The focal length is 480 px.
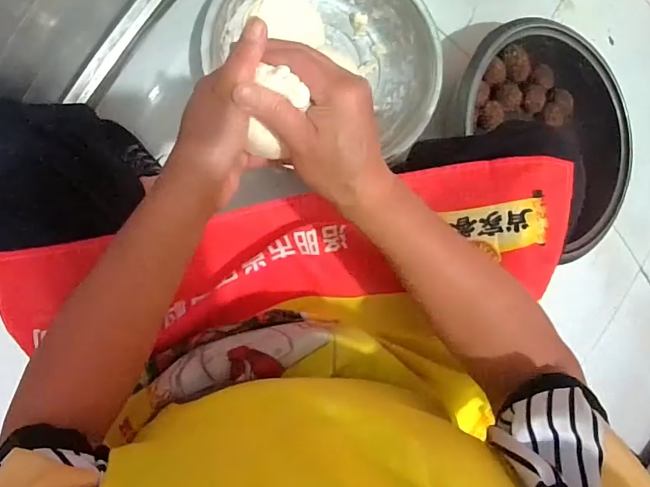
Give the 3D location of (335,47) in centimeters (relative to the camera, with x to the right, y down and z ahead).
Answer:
(2.9, -34.4, 79.4)

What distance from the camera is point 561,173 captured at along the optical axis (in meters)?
0.44

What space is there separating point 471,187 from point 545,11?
741mm

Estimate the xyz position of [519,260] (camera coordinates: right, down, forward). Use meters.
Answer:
(0.191, 0.016, 0.437)

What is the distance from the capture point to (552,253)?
451 mm

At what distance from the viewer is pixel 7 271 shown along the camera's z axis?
340 millimetres

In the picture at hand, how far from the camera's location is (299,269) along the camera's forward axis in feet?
1.59

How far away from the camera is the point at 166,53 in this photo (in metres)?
0.73

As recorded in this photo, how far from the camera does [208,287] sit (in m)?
0.46

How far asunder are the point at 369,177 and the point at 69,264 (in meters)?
0.26

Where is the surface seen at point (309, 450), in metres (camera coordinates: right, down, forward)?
(-0.005, 0.107, 0.232)

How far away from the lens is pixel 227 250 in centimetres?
48.9

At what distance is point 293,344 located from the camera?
38.1 cm

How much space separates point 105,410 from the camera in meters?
0.29
